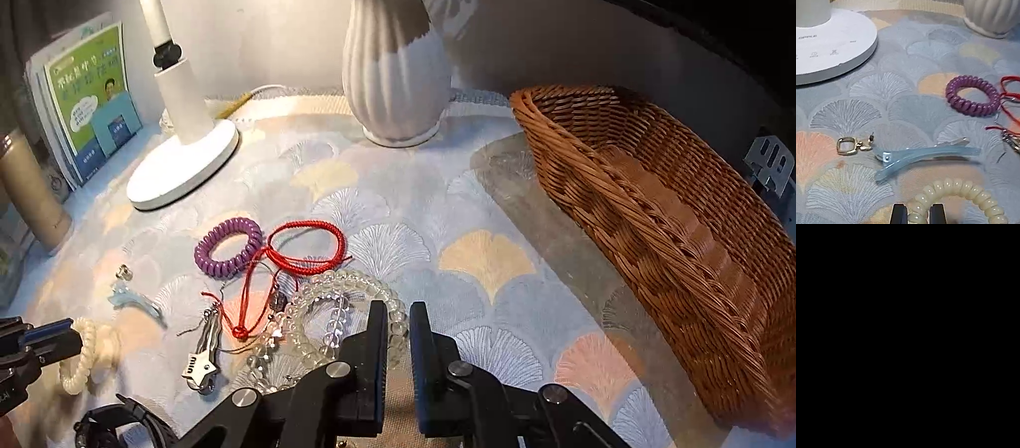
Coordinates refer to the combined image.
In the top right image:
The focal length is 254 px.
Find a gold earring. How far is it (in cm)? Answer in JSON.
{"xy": [850, 147], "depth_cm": 17.9}
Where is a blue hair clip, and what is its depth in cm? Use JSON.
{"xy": [925, 154], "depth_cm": 17.5}
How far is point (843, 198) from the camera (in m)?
0.153
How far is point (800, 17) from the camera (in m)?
0.249
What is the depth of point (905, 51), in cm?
27.2
